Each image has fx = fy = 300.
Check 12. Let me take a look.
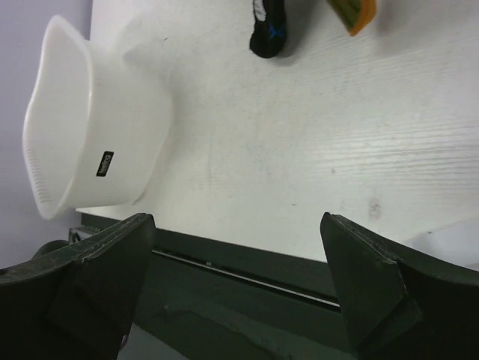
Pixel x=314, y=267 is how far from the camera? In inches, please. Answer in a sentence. The depth of pixel x=314, y=267 is 12.0 in.
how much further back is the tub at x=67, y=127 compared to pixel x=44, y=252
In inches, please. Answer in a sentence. Along the optical axis, the tub at x=67, y=127 lies beyond pixel x=44, y=252 by 7.1 in.
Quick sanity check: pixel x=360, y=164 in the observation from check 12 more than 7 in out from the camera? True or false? true
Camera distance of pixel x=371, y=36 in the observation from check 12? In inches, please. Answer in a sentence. The distance from the camera to pixel x=371, y=36 in the observation from check 12 comes out to 11.1 in.
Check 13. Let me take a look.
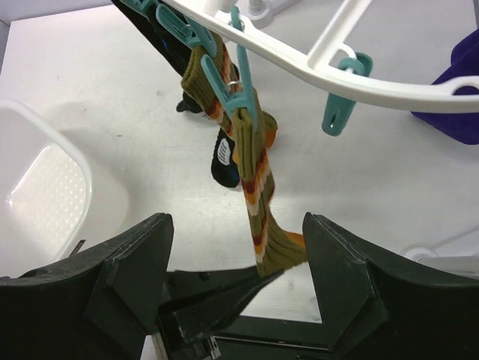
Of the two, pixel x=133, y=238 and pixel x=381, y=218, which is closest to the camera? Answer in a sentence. When pixel x=133, y=238 and pixel x=381, y=218 are compared by distance to the camera, the closer is pixel x=133, y=238.
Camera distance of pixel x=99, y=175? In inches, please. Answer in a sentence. The z-distance from the camera to pixel x=99, y=175 is 20.2 in.
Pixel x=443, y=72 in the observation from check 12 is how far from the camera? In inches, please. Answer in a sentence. In camera coordinates, pixel x=443, y=72 in the observation from check 12 has a depth of 9.4 in.
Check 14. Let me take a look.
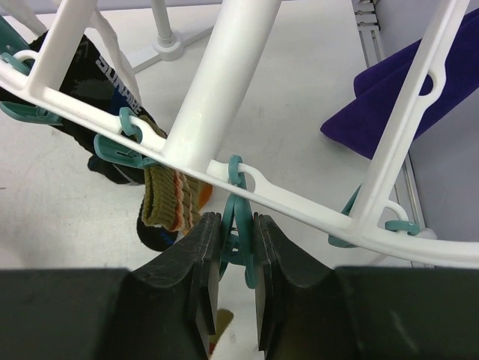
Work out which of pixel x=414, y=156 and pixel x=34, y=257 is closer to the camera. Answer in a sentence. Checking pixel x=414, y=156 against pixel x=34, y=257, the one with less depth is pixel x=34, y=257.
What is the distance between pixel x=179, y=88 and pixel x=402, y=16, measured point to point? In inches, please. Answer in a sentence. Going straight from pixel x=179, y=88 to pixel x=402, y=16 covers 18.5 in.
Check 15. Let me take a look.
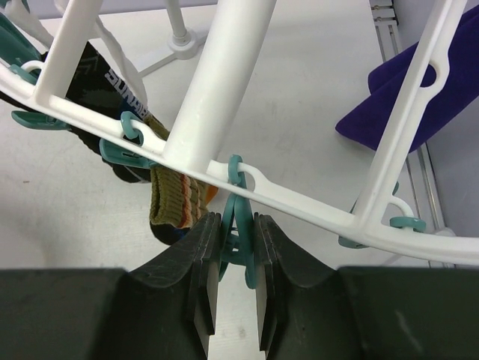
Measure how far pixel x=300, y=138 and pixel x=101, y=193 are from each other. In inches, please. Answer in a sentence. A straight line from pixel x=300, y=138 to pixel x=101, y=193 would be 15.1 in long.
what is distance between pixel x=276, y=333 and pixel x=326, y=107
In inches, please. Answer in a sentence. A straight line from pixel x=276, y=333 to pixel x=326, y=107 would be 22.1 in long.
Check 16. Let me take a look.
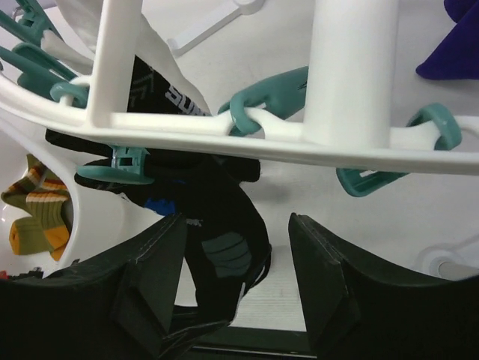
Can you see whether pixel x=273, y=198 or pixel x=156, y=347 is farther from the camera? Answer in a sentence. From the camera's viewpoint, the farther of pixel x=273, y=198 and pixel x=156, y=347 is pixel x=273, y=198.
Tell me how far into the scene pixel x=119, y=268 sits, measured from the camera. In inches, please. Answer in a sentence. Looking through the camera, pixel x=119, y=268 is about 3.0 in away.
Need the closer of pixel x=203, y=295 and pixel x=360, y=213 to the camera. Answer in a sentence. Between pixel x=203, y=295 and pixel x=360, y=213, the lens is nearest to pixel x=203, y=295.
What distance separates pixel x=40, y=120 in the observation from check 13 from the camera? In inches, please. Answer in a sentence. The distance from the camera to pixel x=40, y=120 in the observation from check 13 is 20.5 in.
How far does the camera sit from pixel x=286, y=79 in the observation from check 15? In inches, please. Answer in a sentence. The image puts pixel x=286, y=79 in the observation from check 15 at a depth of 23.0 in.
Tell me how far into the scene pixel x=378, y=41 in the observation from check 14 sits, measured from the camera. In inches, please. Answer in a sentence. The estimated depth of pixel x=378, y=41 in the observation from check 14 from the camera is 25.3 in.
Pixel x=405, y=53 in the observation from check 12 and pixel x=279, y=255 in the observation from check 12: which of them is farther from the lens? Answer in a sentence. Comparing pixel x=279, y=255 in the observation from check 12 and pixel x=405, y=53 in the observation from check 12, the more distant object is pixel x=279, y=255 in the observation from check 12.
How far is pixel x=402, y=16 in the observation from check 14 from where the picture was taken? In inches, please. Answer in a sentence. Pixel x=402, y=16 in the observation from check 14 appears at a camera distance of 23.1 in.
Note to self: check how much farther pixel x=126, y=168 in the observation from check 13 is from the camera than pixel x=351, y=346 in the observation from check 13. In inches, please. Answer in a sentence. The camera's distance to pixel x=126, y=168 in the observation from check 13 is greater than its distance to pixel x=351, y=346 in the observation from check 13 by 21.5 in.
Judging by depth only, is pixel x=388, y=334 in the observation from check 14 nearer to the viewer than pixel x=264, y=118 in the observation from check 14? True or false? true
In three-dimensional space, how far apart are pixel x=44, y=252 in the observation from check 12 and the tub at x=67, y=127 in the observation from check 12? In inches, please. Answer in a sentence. Measured in 3D, the distance from pixel x=44, y=252 in the observation from check 12 to the tub at x=67, y=127 in the observation from check 12 is 12.1 in.
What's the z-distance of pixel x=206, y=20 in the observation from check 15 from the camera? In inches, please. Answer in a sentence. The depth of pixel x=206, y=20 in the observation from check 15 is 24.0 in.
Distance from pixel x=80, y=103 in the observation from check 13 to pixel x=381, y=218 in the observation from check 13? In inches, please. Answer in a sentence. distance from pixel x=381, y=218 in the observation from check 13 to pixel x=80, y=103 in the observation from check 13 is roughly 27.5 in
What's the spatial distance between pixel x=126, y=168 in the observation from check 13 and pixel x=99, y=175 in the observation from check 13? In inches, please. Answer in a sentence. Pixel x=126, y=168 in the observation from check 13 and pixel x=99, y=175 in the observation from check 13 are 4.8 in apart.
